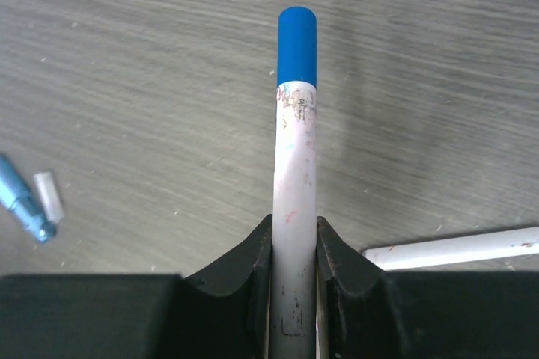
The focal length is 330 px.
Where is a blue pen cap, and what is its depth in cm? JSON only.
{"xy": [298, 22], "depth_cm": 12.6}
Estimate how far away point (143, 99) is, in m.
0.216
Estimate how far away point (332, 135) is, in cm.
17.9
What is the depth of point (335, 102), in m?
0.175
